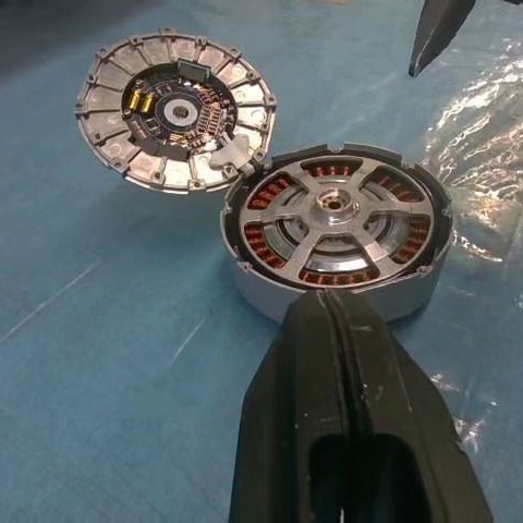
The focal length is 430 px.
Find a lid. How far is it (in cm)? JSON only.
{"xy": [177, 111], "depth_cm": 20.7}
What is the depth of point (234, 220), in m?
0.182
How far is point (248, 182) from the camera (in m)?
0.196
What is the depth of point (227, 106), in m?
0.215
